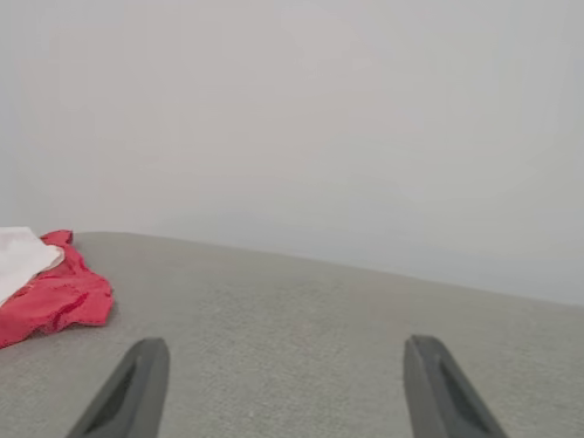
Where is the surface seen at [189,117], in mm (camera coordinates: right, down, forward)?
(-116, -113, 658)

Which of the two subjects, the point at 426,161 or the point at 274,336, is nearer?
the point at 274,336

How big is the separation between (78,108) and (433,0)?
0.46 m

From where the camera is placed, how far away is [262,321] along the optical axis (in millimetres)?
408

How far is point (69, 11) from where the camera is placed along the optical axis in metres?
0.67

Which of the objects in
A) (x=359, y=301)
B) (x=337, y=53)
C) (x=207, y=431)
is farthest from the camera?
(x=337, y=53)

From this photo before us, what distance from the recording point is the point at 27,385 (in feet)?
1.24

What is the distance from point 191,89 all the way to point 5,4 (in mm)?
274

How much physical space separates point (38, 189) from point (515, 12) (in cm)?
64.1

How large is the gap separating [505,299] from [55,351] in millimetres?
320

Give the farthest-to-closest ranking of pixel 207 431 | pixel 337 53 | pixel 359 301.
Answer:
pixel 337 53 → pixel 359 301 → pixel 207 431

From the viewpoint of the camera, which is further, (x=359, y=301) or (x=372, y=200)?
(x=372, y=200)

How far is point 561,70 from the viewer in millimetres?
466

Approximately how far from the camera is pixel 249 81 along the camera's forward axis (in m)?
0.60

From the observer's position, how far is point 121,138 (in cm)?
72.0

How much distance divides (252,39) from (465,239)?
28.4cm

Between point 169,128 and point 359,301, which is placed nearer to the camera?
point 359,301

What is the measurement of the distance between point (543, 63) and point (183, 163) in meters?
0.40

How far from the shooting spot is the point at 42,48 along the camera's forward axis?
710 millimetres

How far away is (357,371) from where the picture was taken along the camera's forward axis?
13.49 inches

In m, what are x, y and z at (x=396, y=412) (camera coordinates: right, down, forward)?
(0.056, 0.105, 0.309)

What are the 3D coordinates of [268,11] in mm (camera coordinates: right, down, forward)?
(-22, -195, 558)

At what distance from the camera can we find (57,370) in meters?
0.39
